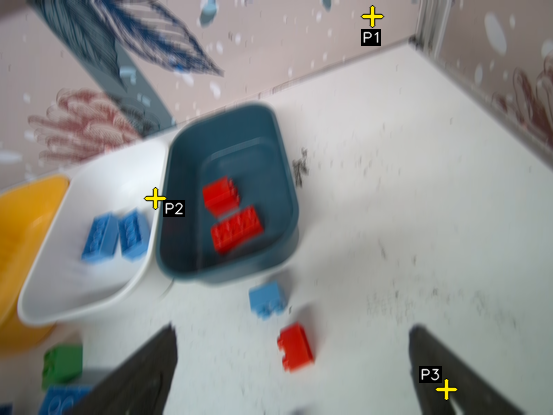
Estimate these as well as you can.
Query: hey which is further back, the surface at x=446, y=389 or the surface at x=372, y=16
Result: The surface at x=372, y=16.
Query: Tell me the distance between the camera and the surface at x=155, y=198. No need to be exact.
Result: About 16 in.
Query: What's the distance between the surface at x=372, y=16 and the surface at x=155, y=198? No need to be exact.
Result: About 20 in.
